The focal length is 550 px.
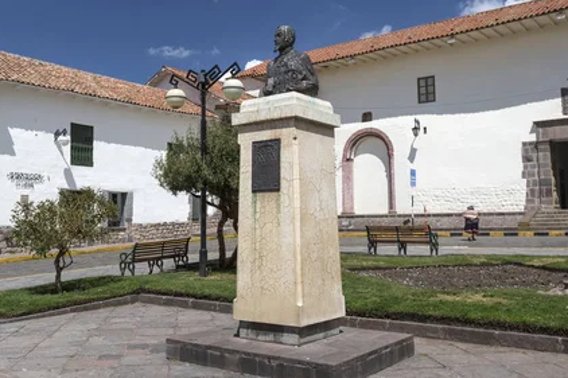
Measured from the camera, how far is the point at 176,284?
914 cm

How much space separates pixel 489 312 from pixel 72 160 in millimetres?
17773

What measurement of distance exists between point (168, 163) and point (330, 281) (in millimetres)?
6989

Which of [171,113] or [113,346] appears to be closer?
[113,346]

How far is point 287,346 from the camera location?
4917 mm

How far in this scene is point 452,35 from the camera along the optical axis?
2129 centimetres

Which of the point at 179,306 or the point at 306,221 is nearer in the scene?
the point at 306,221

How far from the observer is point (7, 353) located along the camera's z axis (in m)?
5.56

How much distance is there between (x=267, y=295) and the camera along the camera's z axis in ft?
16.7

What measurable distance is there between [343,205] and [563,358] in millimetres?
19430

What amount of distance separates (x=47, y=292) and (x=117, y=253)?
9.48 meters

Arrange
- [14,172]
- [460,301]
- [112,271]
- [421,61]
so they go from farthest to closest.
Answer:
[421,61], [14,172], [112,271], [460,301]

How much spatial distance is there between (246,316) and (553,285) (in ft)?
18.1

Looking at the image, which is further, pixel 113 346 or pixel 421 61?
pixel 421 61

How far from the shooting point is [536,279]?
9357 millimetres

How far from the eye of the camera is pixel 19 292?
361 inches

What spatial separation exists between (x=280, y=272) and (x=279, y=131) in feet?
4.27

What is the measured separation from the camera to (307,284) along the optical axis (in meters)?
5.02

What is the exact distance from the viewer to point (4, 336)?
636 centimetres

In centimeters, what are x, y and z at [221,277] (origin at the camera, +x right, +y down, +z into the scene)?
(-120, 169, 1055)

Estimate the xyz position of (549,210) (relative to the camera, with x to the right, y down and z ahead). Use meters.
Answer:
(9.46, 0.75, 20.28)

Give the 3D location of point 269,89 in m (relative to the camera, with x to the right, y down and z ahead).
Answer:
(-0.15, -1.03, 5.66)

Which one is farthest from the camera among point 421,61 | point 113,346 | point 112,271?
point 421,61
